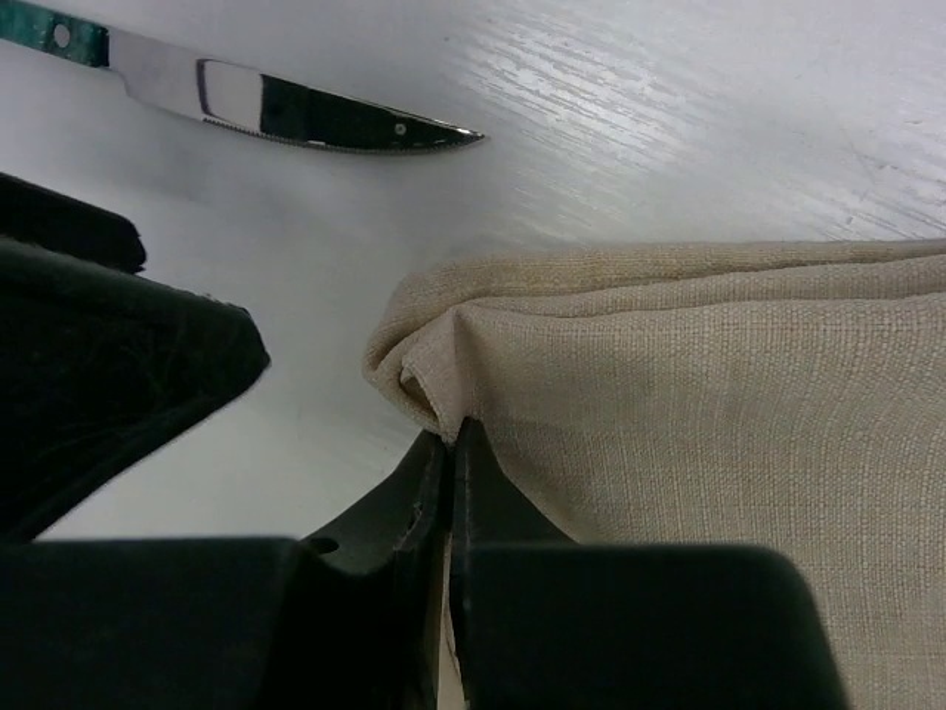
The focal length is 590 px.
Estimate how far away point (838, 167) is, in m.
0.118
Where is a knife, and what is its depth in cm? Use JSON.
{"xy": [209, 89], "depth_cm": 16.3}
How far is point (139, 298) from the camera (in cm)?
7.9
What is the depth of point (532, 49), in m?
0.132
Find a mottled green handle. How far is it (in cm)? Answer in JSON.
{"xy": [27, 25], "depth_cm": 17.6}
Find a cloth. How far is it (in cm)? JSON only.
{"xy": [747, 392], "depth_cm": 12.4}
